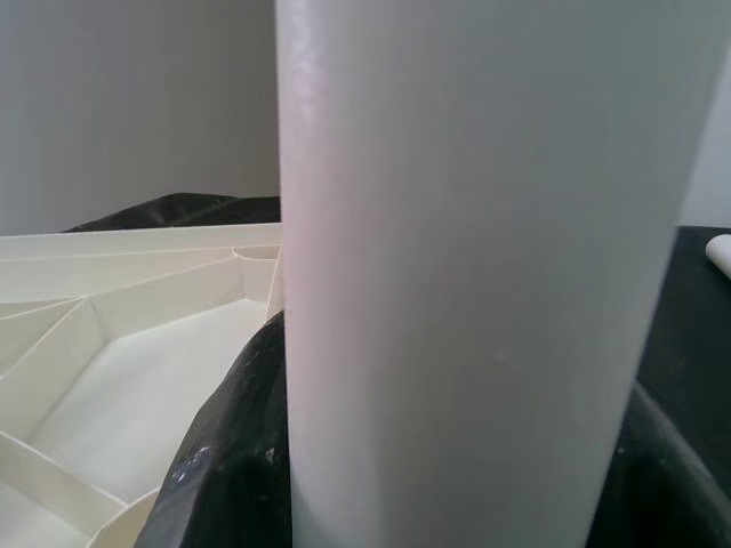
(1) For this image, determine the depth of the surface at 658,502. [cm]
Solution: 5.8
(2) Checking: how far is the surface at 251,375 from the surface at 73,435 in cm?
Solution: 22.9
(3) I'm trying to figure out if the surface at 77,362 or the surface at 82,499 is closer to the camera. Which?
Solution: surface at 82,499
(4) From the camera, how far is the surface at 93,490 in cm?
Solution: 19.0
